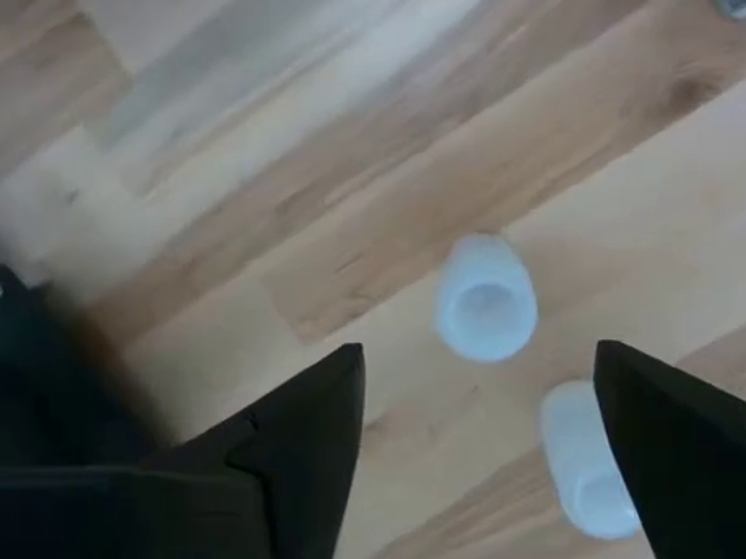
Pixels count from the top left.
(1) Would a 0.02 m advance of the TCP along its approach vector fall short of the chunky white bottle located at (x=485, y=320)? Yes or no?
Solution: yes
